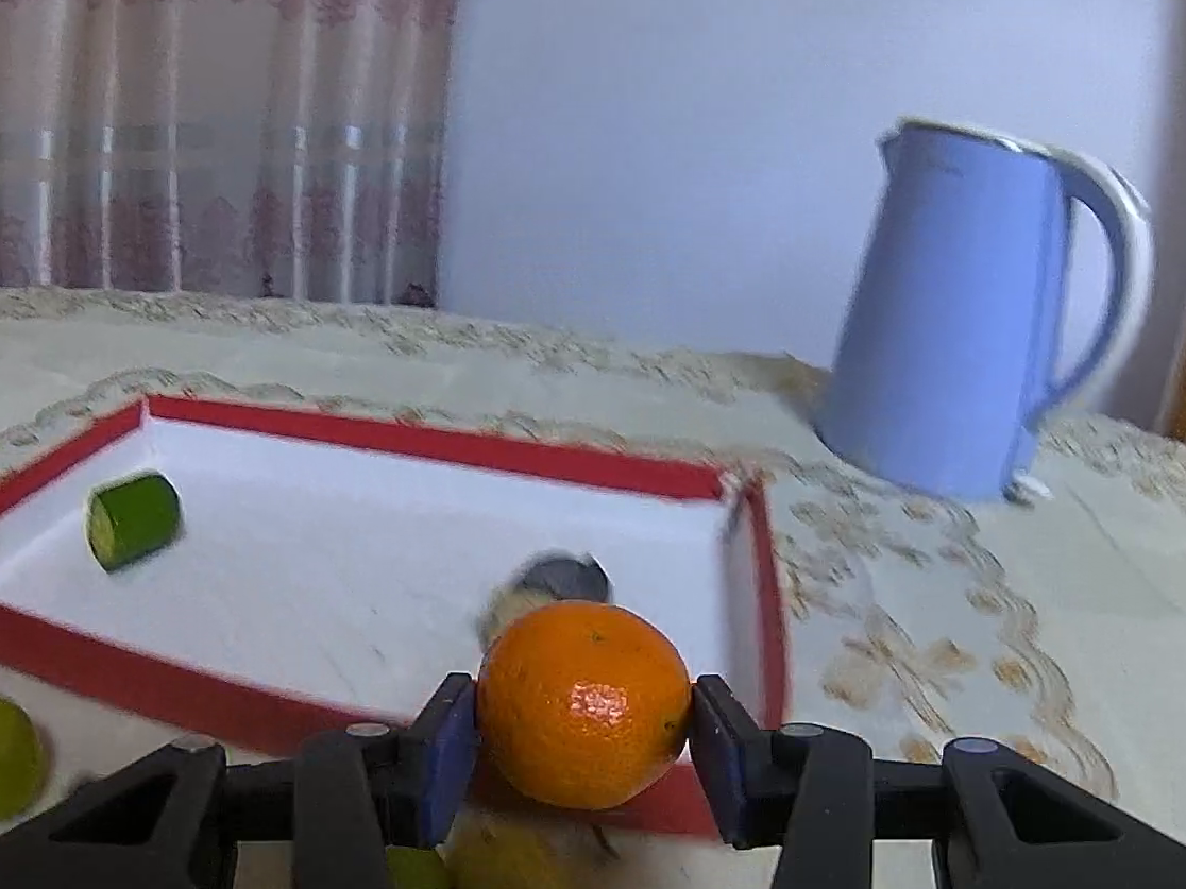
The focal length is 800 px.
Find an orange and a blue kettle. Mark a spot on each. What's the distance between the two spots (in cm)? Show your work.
Orange: at (581, 688), depth ≈ 12.6 cm
Blue kettle: at (942, 387), depth ≈ 44.5 cm
Gap across the image ≈ 23.9 cm
Depth gap = 44.5 − 12.6 = 31.9 cm
Distance = √(gap across the image² + depth gap²) = √(23.9² + 31.9²) = 39.9 cm
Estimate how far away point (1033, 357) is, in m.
0.427
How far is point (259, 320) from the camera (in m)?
0.639
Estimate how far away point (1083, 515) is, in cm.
46.0
